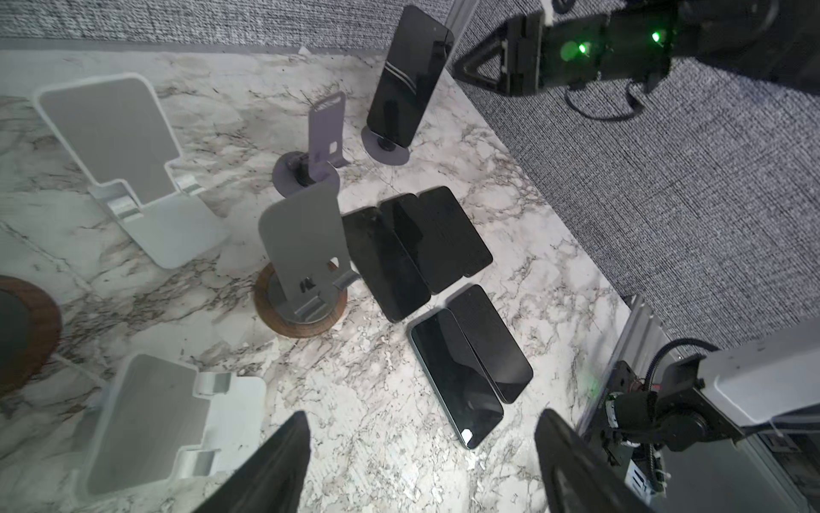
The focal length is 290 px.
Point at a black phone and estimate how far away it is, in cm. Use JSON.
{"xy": [380, 257], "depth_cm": 37.5}
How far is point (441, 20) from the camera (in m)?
0.676
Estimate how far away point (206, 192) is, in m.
0.317
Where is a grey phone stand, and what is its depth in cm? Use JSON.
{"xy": [300, 291], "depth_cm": 24.6}
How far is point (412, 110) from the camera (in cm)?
40.1
